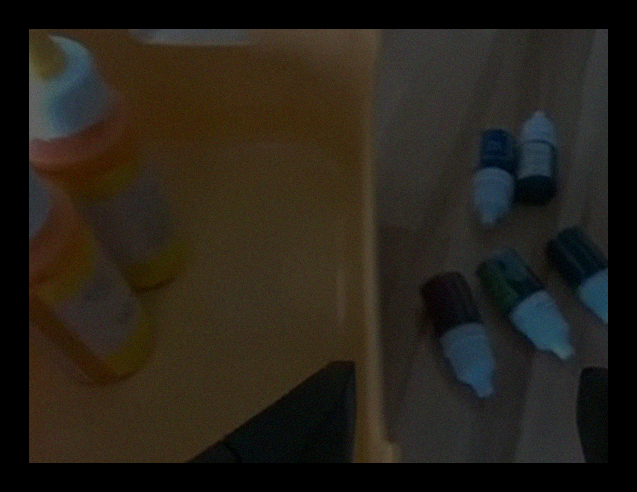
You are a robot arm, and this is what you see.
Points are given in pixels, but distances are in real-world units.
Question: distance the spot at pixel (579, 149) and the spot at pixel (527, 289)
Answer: 99 millimetres.

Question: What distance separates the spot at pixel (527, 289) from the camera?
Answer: 230 millimetres.

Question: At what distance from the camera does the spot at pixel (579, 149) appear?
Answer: 290 millimetres.

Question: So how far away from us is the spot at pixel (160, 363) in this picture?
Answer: 244 millimetres.

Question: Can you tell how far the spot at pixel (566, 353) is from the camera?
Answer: 223 millimetres.

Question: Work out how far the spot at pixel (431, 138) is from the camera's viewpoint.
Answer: 301 millimetres.

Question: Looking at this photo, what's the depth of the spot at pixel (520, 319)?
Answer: 229 millimetres.

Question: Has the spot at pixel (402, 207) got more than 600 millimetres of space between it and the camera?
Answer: No.

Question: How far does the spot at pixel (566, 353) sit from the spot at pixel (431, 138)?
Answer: 127 millimetres.

